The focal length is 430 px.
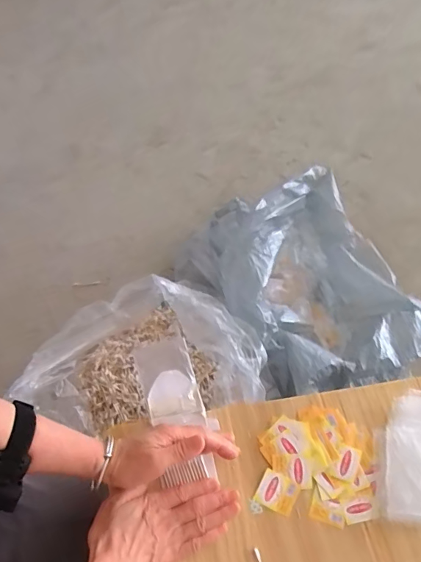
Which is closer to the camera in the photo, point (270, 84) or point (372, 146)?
point (372, 146)

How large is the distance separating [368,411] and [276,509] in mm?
157

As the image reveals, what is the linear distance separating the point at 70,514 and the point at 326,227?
902 millimetres

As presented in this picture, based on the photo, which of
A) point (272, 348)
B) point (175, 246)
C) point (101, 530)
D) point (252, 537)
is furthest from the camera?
point (175, 246)

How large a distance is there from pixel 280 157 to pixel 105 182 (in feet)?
1.747

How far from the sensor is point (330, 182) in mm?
1114

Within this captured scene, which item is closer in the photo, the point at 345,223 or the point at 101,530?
the point at 101,530

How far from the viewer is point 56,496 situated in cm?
41.7

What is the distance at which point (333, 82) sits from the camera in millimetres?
1599

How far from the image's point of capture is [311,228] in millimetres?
1122

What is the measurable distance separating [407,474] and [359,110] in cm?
118.8

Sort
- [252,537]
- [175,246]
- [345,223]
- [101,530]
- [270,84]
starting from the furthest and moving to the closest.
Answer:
[270,84] → [175,246] → [345,223] → [252,537] → [101,530]

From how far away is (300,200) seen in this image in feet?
3.462

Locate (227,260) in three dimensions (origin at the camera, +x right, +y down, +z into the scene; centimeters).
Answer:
(3.1, -3.4, 95.2)

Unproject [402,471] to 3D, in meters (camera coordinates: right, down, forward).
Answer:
(0.205, 0.206, 0.448)

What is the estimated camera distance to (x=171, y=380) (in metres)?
0.484

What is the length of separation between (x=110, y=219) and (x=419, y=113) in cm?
94.1

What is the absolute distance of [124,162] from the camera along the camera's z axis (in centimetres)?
148.1

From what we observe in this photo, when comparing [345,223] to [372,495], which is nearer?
[372,495]

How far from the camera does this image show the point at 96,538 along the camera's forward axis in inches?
13.67

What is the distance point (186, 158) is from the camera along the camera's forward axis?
4.592 ft

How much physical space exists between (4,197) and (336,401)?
1.332 meters

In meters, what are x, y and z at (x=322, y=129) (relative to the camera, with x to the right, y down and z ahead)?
(0.315, -0.414, 1.432)
